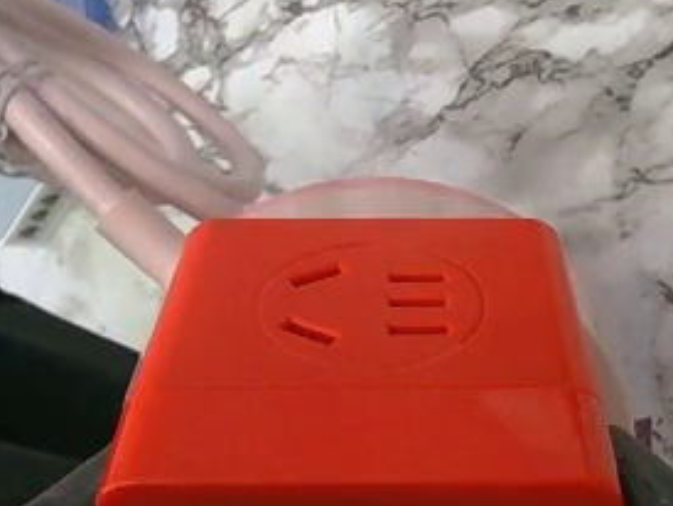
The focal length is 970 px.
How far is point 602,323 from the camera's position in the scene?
0.24 metres

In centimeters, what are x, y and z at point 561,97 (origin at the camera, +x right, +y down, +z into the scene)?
(5.8, -4.0, 24.8)

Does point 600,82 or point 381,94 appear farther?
point 381,94

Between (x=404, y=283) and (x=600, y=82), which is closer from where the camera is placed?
(x=404, y=283)

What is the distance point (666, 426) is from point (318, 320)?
0.427 ft

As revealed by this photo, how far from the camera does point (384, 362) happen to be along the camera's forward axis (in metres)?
0.12

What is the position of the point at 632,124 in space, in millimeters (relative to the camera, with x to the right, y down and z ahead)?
(72, -31, 231)

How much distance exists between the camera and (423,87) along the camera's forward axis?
0.29 metres

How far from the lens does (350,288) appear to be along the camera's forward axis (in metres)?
0.13

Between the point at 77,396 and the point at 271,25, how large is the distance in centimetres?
17.9

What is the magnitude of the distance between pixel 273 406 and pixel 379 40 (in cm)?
21.0

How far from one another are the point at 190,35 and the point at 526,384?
307 millimetres

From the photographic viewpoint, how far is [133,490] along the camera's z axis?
10.4 centimetres

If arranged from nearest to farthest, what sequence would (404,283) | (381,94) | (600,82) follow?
(404,283) < (600,82) < (381,94)

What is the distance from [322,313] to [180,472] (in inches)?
1.26

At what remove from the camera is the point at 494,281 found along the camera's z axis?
5.23 inches

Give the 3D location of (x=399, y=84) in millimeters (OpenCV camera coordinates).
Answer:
(19, -51, 297)

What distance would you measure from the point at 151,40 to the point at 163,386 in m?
0.32

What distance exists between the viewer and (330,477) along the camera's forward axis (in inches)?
4.02

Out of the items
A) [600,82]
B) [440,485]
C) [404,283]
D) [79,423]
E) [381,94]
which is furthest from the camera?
[381,94]

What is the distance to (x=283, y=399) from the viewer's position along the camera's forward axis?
0.11 meters

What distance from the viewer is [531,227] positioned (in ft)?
0.48

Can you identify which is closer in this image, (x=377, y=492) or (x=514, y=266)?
(x=377, y=492)
